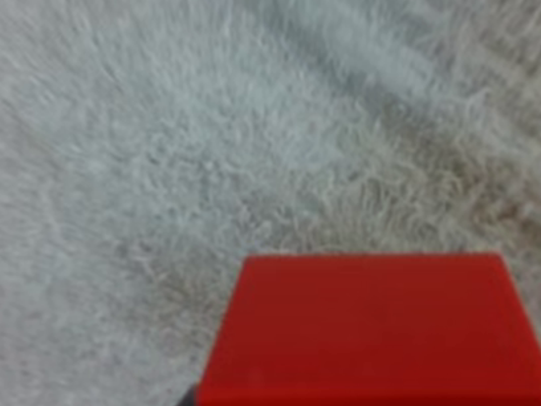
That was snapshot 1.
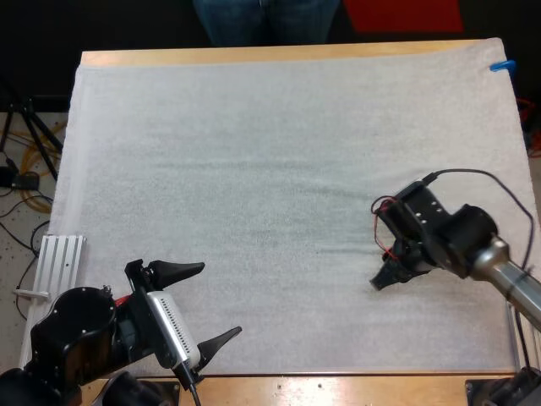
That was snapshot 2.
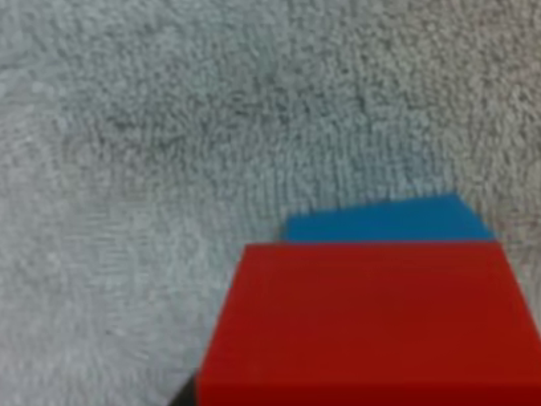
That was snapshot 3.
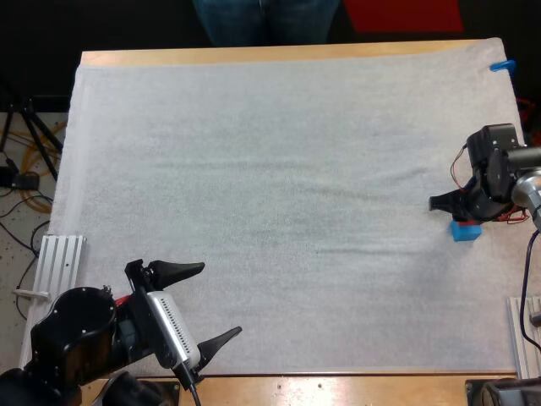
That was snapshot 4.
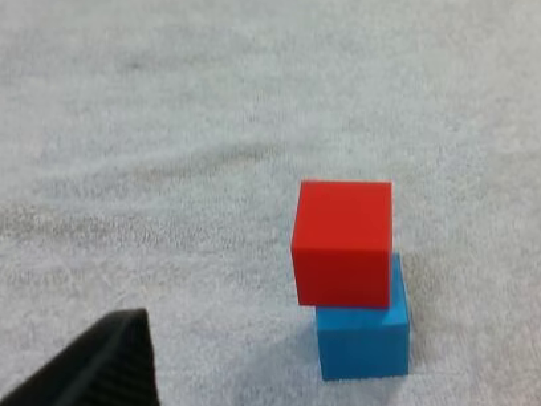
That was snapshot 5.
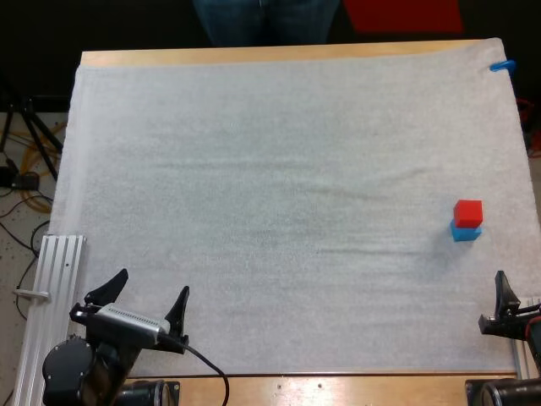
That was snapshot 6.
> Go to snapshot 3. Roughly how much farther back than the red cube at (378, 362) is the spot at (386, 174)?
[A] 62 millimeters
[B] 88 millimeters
B
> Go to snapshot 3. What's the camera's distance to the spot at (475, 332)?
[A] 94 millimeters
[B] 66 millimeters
A
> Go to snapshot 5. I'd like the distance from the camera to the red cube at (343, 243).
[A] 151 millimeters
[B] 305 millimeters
B
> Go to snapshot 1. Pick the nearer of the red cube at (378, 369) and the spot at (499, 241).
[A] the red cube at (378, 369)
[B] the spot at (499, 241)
A
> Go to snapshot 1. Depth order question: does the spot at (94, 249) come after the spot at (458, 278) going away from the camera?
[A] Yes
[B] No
A
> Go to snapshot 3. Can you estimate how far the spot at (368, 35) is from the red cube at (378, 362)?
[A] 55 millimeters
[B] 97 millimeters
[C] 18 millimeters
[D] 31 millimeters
B
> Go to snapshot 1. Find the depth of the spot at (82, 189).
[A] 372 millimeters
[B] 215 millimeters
B
